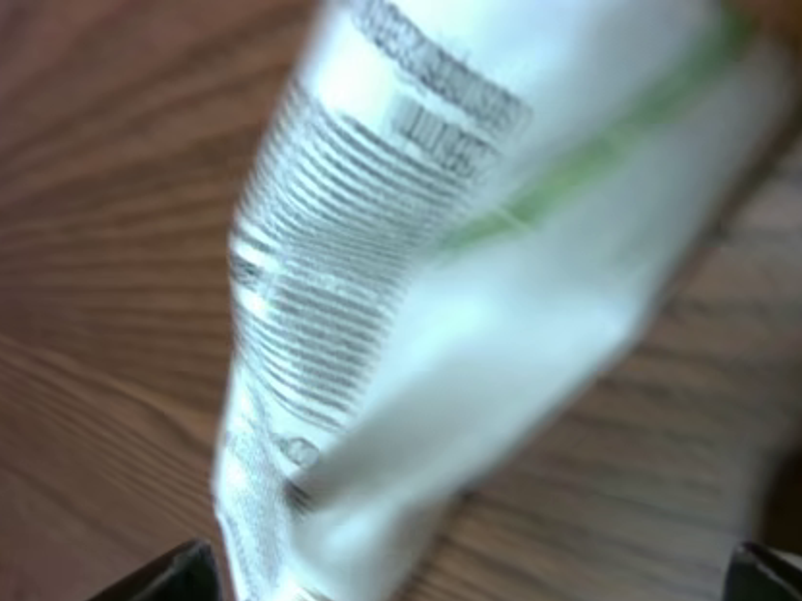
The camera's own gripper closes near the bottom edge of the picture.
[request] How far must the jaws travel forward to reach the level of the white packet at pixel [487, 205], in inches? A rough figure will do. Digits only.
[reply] 1
